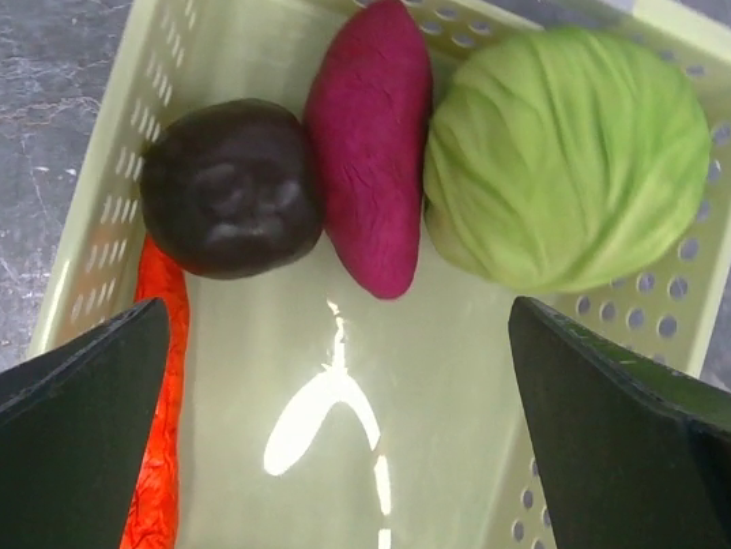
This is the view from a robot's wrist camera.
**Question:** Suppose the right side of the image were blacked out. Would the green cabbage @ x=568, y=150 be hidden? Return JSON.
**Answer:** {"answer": "yes"}

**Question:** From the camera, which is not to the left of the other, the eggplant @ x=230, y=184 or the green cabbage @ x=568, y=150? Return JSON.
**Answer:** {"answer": "the green cabbage"}

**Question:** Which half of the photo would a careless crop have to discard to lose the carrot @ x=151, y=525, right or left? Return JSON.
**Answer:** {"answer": "left"}

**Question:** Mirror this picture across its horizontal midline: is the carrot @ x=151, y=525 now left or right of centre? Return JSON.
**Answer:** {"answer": "left"}

